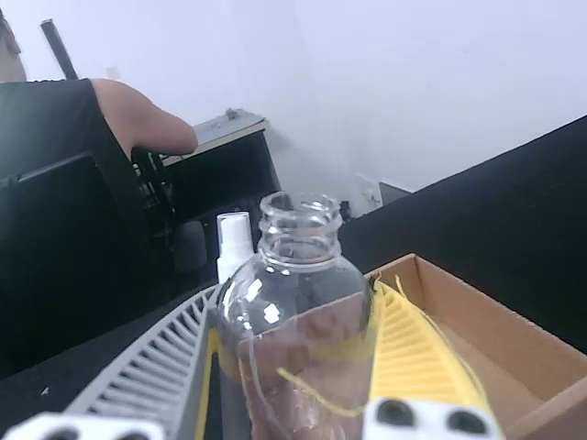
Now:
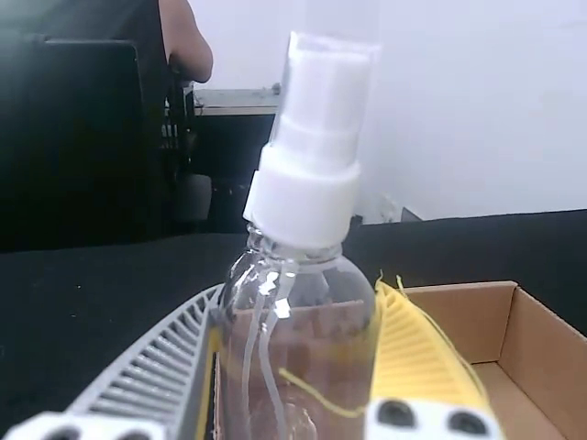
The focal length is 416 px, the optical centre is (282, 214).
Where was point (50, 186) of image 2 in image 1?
[64, 291]
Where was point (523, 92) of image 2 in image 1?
[437, 50]
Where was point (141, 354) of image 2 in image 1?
on the gripper
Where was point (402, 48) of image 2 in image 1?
[324, 42]
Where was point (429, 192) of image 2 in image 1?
[395, 160]
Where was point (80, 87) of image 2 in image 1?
[59, 204]
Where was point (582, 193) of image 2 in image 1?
[517, 121]
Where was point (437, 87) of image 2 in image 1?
[366, 67]
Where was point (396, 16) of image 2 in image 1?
[309, 15]
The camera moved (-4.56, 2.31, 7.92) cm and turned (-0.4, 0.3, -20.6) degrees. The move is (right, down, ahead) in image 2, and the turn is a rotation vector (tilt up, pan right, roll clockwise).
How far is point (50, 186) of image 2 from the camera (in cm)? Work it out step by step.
In image 1: (64, 291)
Lens distortion: small
Without the rotation = (64, 291) rotated by (0.4, -0.3, 20.6) degrees = (49, 206)
Shift in y = 206 - 186 = 20 px
Pixels from centre = 206 - 214 = -8 px
Depth = (focal length * move down - pixels from centre * move ahead) / shift = (416 * 2.31 - (-8) * 7.92) / 20 = (960.96 - (-63.36)) / 20 = 1024.32 / 20 = 51.2 cm
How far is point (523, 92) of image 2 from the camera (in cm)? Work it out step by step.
In image 1: (437, 50)
Lens distortion: small
Without the rotation = (437, 50) rotated by (0.4, -0.3, 20.6) degrees = (483, 112)
Shift in x = 483 - 523 = -40 px
Pixels from centre = 483 - 282 = 201 px
Depth = (focal length * move right - pixels from centre * move ahead) / shift = (416 * (-4.56) - 201 * 7.92) / (-40) = (-1896.96 - 1591.92) / (-40) = -3488.88 / (-40) = 87.2 cm
